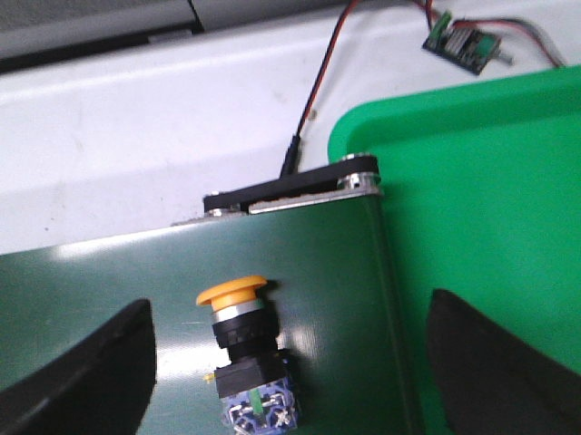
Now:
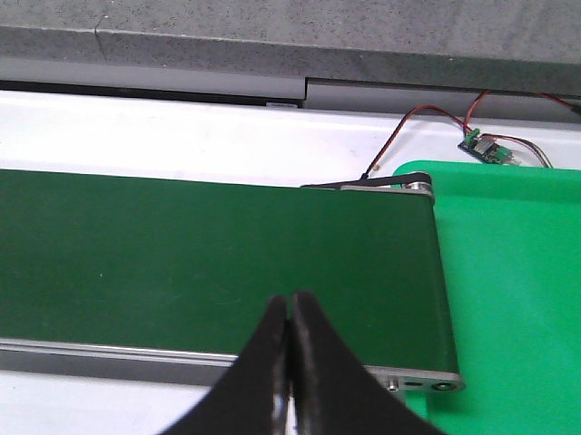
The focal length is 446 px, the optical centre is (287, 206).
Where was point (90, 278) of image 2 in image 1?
out of view
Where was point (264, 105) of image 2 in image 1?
[147, 42]
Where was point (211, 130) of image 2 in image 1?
[83, 107]
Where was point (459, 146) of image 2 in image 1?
[424, 46]
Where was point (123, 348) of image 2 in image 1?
out of view
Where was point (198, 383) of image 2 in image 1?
out of view
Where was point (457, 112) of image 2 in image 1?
out of view
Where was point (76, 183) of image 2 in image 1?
out of view
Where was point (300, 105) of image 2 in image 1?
[195, 29]
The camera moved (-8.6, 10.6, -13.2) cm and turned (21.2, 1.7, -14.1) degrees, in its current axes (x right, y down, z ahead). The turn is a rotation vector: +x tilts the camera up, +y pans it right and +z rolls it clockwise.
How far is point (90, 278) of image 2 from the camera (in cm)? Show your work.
In image 1: out of view, so can't triangulate
Depth by eye ≈ 32.5 cm
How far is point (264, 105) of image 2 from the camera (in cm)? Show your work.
In image 1: (147, 42)
Lens distortion: small
With the camera's turn undone = (147, 42) rotated by (-21.2, -1.7, 14.1) degrees = (165, 183)
Shift in x = 165 - 264 = -99 px
Pixels from centre = 165 - 287 = -122 px
Depth = (focal length · move right - pixels from centre · move ahead) / shift = (446 · (-8.6) - (-122) · (-13.2)) / (-99) = (-3835.6 - 1610.4) / (-99) = -5446 / (-99) = 55.0 cm
